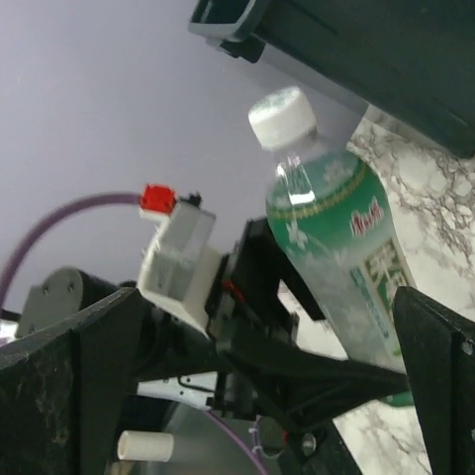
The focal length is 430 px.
Prompt: In the camera view, which horizontal direction from the gripper is the bottle in?
Response: right

Prompt: Direction in the image for moving the bottle to the white cap at column 280, row 116? Answer up or down.
Response: up

